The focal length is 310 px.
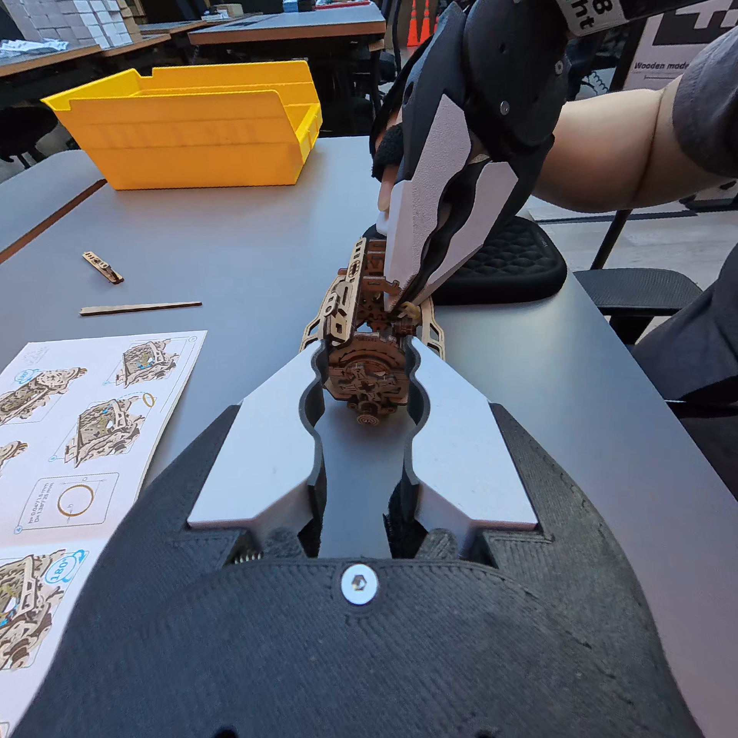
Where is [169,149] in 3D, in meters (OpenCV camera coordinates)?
(-0.256, -0.281, 0.397)

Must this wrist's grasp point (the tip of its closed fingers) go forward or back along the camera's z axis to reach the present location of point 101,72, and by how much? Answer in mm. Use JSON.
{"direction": "forward", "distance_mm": 1944}

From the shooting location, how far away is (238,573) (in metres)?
0.052

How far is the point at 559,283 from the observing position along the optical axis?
25.9cm

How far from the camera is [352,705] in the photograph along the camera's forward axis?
0.039 metres

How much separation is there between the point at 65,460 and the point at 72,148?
430.0 cm

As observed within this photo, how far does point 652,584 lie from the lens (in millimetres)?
137

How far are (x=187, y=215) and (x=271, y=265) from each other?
6.85 inches

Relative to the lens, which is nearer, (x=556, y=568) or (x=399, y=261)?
(x=556, y=568)

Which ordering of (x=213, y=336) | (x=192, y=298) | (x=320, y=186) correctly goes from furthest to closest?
(x=320, y=186) > (x=192, y=298) > (x=213, y=336)

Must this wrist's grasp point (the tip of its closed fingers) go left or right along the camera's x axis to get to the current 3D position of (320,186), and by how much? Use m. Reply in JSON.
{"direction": "left", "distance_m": 0.066}

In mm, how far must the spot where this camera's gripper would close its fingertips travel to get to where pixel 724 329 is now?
278

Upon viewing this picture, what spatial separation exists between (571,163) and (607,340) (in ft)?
0.591

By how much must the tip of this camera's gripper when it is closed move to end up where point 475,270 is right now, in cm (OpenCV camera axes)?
(8.9, -6.8, 10.6)

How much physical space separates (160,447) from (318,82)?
232.4cm

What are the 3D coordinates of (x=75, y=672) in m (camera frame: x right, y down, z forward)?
(-0.042, 0.044, 0.045)

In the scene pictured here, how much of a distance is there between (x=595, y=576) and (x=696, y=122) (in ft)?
1.235

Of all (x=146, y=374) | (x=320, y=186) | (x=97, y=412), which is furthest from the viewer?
(x=320, y=186)

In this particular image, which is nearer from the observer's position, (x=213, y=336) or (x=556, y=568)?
(x=556, y=568)

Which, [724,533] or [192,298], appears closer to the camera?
[724,533]

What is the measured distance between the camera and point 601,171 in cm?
29.4

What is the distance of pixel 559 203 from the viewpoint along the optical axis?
326 millimetres

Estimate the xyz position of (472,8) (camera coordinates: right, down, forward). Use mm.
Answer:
(46, -159, 136)

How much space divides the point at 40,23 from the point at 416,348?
3.507 meters

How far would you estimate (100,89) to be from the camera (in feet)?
1.407

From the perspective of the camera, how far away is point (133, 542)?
0.197ft

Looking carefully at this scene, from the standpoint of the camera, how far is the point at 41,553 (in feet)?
0.496
